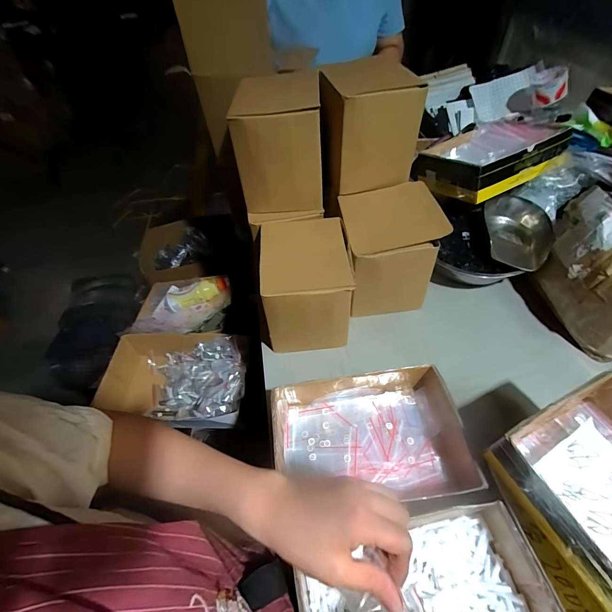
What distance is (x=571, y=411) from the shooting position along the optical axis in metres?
0.43

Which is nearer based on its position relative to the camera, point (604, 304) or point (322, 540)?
point (322, 540)

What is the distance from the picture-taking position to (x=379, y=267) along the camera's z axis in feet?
1.77

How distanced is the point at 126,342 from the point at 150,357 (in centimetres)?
9.2

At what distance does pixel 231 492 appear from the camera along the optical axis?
0.31m

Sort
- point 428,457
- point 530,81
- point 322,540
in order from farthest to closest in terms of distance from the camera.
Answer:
point 530,81 → point 428,457 → point 322,540

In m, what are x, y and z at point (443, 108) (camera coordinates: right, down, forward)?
(0.473, -0.679, 1.144)

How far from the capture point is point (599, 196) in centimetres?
51.4

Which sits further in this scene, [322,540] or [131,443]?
[131,443]

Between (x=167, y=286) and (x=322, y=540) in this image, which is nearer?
(x=322, y=540)

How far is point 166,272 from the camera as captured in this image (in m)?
1.22

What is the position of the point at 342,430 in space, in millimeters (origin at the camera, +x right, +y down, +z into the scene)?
(54, 186, 492)

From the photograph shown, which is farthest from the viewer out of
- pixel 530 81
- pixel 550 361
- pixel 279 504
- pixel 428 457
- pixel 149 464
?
pixel 530 81

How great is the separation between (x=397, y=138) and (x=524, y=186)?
344 millimetres

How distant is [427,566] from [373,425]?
0.17 metres

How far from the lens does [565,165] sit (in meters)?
0.68

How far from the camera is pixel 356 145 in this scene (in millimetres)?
549

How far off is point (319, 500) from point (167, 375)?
0.70m

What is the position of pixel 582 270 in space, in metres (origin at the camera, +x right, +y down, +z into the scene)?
(0.439, -0.056, 0.530)

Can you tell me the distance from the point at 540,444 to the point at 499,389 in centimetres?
14.3

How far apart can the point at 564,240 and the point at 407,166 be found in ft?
0.96

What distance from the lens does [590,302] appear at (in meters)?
0.52

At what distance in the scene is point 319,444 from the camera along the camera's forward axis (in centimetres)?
48.4
